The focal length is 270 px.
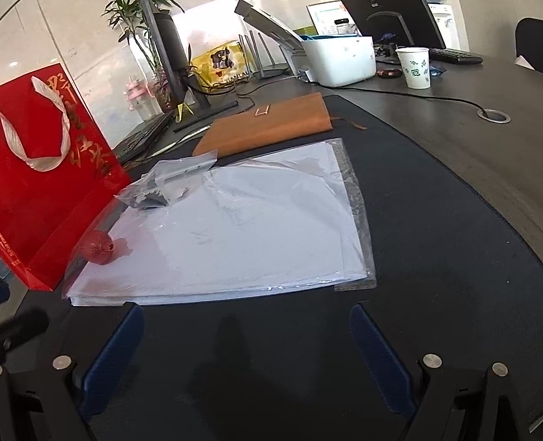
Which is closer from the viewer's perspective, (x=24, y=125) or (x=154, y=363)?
(x=154, y=363)

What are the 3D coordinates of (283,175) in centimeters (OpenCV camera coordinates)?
(1.4, -4.9, 29.0)

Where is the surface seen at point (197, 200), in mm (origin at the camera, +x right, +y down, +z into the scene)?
(-85, -23, 306)

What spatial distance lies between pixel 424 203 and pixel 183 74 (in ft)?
2.031

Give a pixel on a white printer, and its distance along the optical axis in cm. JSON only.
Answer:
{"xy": [338, 58], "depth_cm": 53.4}

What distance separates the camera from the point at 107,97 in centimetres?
123.0

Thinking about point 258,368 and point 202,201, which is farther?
point 202,201

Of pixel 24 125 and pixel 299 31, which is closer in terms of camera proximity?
pixel 24 125

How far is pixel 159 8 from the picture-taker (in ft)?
3.274

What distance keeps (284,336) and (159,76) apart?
1.382 m

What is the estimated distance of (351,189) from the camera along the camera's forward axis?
23.8 centimetres

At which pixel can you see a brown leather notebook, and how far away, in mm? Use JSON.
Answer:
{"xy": [267, 129], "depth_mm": 381}

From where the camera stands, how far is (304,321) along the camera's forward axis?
154mm

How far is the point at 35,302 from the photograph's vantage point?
0.265m

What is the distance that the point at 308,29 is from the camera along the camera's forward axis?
1.140 meters

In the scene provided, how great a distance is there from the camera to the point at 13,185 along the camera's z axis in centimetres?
22.8

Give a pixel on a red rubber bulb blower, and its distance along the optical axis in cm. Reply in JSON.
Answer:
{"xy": [97, 247], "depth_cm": 24.7}

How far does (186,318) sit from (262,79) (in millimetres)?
1061

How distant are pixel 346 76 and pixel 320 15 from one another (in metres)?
1.015

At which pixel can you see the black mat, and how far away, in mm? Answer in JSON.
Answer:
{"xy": [448, 255], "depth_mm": 154}

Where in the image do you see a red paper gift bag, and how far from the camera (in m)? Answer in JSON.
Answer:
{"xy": [29, 188], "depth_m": 0.254}

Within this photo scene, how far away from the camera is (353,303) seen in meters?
0.153

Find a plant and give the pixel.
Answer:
(135, 3)
